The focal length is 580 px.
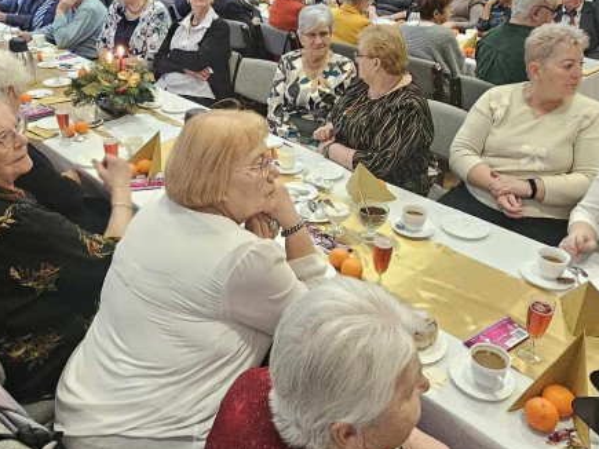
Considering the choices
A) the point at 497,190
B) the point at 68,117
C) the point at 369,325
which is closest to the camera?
the point at 369,325

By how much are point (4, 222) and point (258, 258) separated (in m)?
0.68

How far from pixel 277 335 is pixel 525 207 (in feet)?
5.70

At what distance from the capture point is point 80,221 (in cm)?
220

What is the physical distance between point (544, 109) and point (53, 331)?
1964 millimetres

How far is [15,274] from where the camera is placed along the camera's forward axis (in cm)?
149

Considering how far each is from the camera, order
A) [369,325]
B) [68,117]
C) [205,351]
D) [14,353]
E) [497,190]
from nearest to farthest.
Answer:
[369,325], [205,351], [14,353], [497,190], [68,117]

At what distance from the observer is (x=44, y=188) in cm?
196

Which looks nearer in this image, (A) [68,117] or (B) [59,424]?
(B) [59,424]

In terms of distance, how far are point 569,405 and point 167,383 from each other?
34.0 inches

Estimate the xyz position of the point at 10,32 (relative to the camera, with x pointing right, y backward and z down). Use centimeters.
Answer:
(-244, -463, -163)

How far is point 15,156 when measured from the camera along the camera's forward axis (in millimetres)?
1585

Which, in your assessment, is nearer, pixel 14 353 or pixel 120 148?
pixel 14 353

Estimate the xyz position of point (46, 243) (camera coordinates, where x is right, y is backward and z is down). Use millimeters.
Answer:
(-657, -1487, 39)

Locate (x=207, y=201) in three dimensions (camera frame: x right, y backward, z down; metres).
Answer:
(-0.22, -1.34, -0.06)

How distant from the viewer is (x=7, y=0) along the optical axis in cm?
555

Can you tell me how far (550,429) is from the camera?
4.15 ft

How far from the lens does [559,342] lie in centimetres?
152

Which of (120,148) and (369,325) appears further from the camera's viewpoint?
(120,148)

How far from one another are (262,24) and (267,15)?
52 centimetres

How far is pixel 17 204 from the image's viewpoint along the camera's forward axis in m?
1.46

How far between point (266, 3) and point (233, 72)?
3038 millimetres

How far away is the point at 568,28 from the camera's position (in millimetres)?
2157
